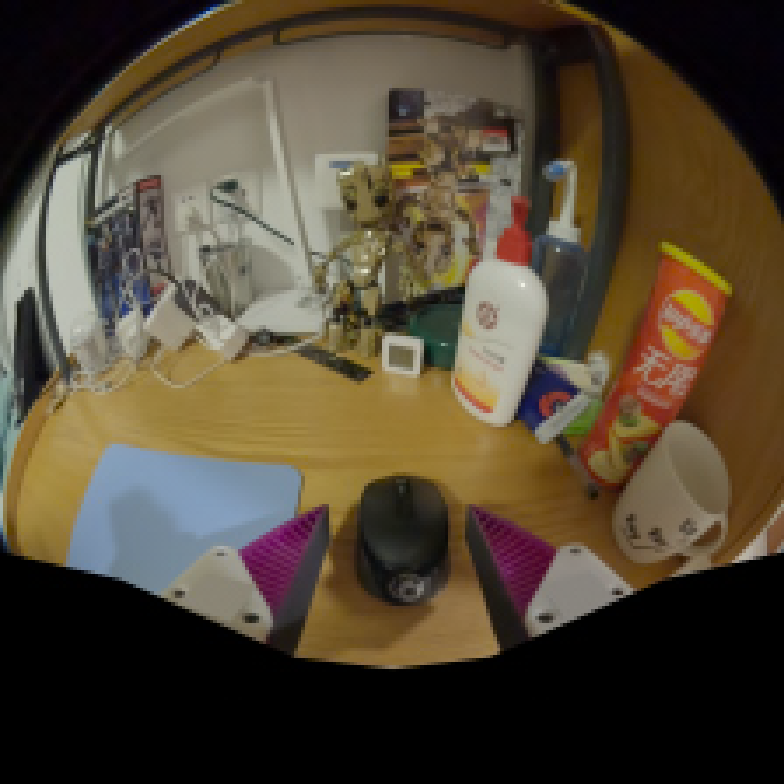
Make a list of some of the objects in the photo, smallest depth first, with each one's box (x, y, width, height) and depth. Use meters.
- black computer mouse: [357, 476, 91, 130]; 0.176 m
- white pump bottle: [452, 196, 98, 231]; 0.218 m
- gold robot figurine: [312, 161, 112, 196]; 0.298 m
- gold robot figurine: [399, 119, 84, 161]; 0.306 m
- small white digital thermometer: [382, 332, 42, 46]; 0.333 m
- white power adapter: [196, 315, 52, 45]; 0.346 m
- white power adapter: [144, 287, 52, 63]; 0.355 m
- dark green bowl: [410, 304, 52, 67]; 0.373 m

